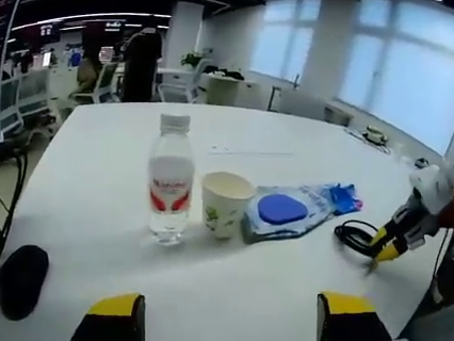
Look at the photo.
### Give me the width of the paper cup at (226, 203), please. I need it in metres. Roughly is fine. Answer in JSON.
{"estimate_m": 0.06}

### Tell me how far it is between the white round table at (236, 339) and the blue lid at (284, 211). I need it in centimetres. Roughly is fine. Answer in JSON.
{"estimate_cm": 25}

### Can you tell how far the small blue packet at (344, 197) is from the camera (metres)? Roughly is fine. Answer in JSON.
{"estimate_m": 0.50}

